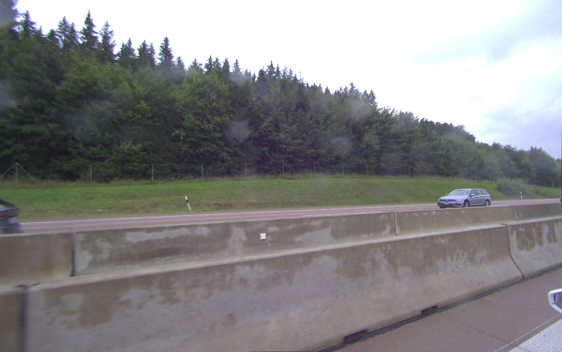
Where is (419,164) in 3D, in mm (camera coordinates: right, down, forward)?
(24361, -2315, 51680)

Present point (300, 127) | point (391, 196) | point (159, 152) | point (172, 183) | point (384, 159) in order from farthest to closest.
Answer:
point (384, 159), point (300, 127), point (391, 196), point (159, 152), point (172, 183)

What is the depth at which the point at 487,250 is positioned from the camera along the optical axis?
438 centimetres

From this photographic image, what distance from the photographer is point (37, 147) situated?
26.5 metres

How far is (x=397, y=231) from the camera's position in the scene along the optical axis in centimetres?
667

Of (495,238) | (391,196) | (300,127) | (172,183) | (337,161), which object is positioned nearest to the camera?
(495,238)

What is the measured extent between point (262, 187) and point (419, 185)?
2664cm

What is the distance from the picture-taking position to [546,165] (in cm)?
7898

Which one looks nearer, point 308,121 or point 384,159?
point 308,121

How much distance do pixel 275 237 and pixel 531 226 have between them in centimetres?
469

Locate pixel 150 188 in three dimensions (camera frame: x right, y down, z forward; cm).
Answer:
(-1143, 88, 2482)

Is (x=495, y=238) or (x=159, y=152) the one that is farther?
(x=159, y=152)

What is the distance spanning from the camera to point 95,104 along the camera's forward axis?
87.8ft

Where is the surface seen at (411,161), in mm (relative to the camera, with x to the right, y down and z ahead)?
(22627, -2811, 50657)

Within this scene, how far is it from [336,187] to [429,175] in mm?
26166

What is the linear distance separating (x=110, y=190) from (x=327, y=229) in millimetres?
23241

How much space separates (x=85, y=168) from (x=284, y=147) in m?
22.0

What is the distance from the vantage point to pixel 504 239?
4.69 m

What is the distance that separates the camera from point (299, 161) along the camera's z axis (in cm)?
4078

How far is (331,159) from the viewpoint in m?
42.7

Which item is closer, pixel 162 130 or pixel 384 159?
pixel 162 130

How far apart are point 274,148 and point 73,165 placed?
21772 millimetres

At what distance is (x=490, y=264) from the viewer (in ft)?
14.3
